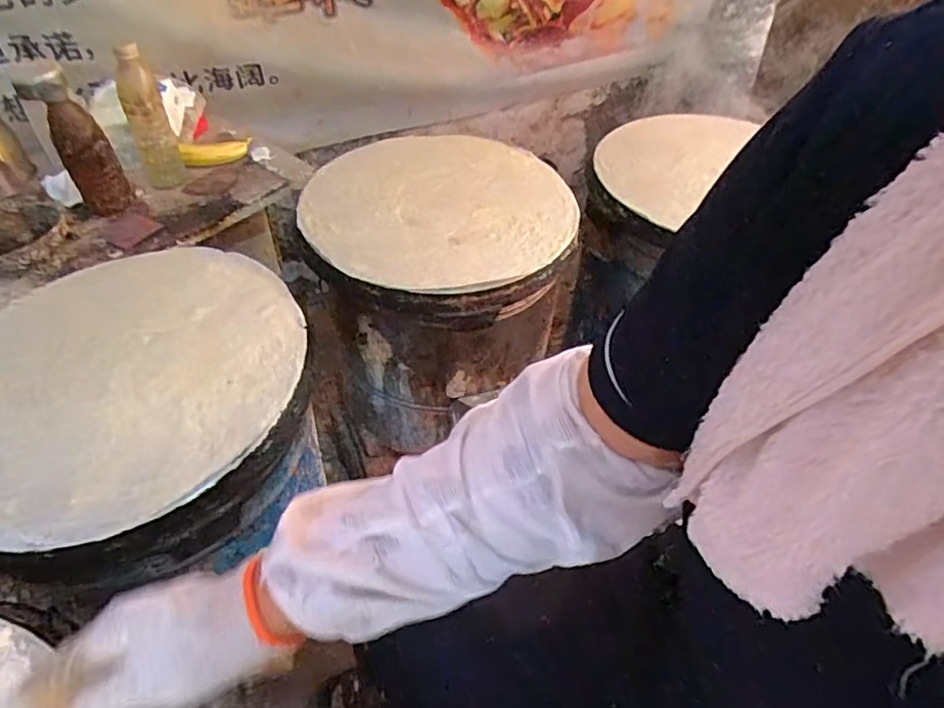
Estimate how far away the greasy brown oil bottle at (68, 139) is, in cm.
86.9
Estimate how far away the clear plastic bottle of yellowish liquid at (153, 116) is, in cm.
91.9
